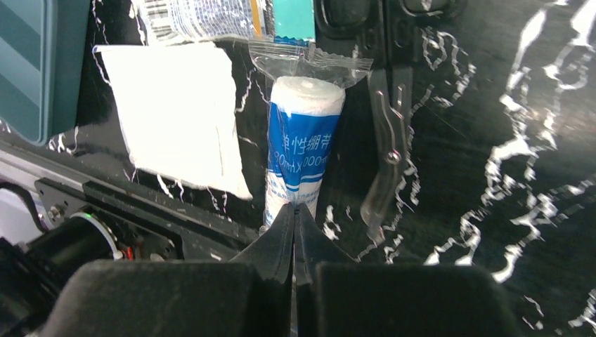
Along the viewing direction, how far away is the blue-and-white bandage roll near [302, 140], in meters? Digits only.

0.123

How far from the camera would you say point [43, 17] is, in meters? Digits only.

0.174

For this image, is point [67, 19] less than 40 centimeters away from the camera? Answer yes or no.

yes

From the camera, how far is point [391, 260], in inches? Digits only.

7.4

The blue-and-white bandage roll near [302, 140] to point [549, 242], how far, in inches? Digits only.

5.1

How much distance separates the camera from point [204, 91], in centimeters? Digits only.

18.6

